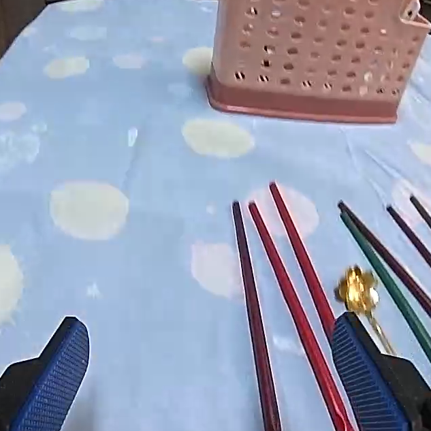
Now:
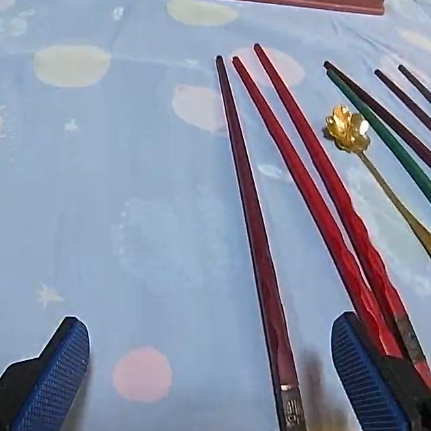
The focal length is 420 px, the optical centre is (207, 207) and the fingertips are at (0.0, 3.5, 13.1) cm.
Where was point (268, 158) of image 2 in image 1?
[282, 329]
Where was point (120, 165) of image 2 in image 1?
[144, 339]
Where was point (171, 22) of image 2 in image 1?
[188, 151]
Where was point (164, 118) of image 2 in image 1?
[183, 284]
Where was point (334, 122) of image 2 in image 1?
[348, 291]
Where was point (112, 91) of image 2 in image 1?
[131, 246]
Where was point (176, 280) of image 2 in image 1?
out of view
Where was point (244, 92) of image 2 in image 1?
[261, 248]
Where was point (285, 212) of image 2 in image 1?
[296, 386]
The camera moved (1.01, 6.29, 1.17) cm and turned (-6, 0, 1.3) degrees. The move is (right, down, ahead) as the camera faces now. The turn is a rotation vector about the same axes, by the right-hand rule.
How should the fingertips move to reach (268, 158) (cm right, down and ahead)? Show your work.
Same point in image 1: (282, 329)
Lens distortion: small
Without the rotation = (282, 329) rotated by (6, 0, -1.3) degrees = (282, 281)
Parallax in y = 281 - 158 = 123 px
Pixels from centre = 281 - 207 = 74 px
Depth = (focal length * move down - pixels from centre * move ahead) / parallax = (420 * 6.29 - 74 * 1.17) / 123 = (2641.8 - 86.58) / 123 = 2555.22 / 123 = 20.8 cm
Right of the camera = (x - centre x) * depth / focal length = (268 - 207) * 20.8 / 420 = 3.0 cm
Down from the camera = (y - centre y) * depth / focal length = (158 - 207) * 20.8 / 420 = -2.4 cm
From the fingertips = (right, down, depth) - fingertips = (3.0, -2.4, 20.8) - (0.0, 3.5, 13.1) = (3.0, -5.9, 7.7) cm
If I closed now, would that point be between the fingertips? no
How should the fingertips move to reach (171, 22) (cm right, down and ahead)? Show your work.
Same point in image 1: (188, 151)
Lens distortion: too large to triangulate
Depth by eye ~ 28.2 cm
Right of the camera ~ -2.6 cm
Down from the camera ~ -13.4 cm
From the fingertips = (right, down, depth) - fingertips = (-2.6, -13.4, 28.2) - (0.0, 3.5, 13.1) = (-2.6, -16.9, 15.1) cm
If I closed now, would that point be between the fingertips? no
